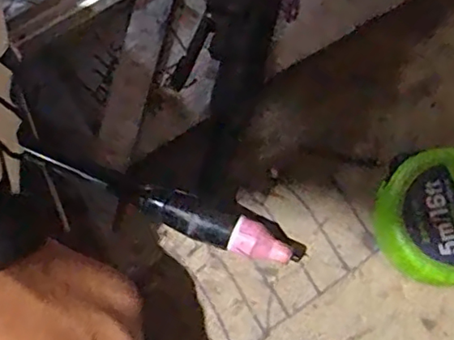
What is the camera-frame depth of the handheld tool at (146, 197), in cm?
29.8
